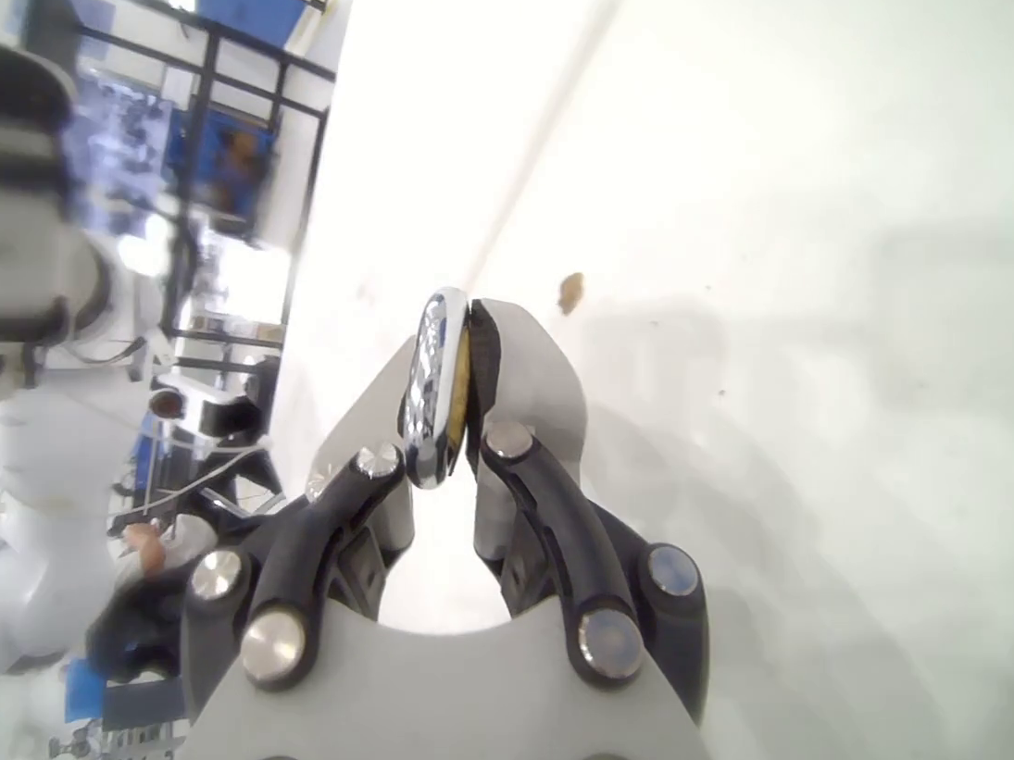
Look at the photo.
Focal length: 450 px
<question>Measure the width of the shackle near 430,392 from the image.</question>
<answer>It measures about 1.3 cm.</answer>
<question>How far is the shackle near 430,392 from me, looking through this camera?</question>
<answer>9.2 cm, roughly.</answer>
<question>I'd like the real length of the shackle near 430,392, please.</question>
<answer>Around 4.4 cm, longest side.</answer>
